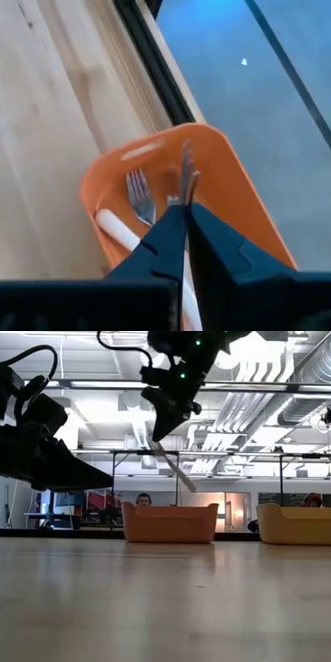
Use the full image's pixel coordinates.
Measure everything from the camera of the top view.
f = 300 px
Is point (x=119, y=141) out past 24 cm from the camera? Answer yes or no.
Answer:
yes
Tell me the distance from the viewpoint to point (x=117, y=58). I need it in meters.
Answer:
0.37 m
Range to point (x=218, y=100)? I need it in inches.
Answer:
59 in
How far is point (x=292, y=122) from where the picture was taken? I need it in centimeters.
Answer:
162 cm
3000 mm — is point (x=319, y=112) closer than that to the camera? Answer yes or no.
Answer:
yes
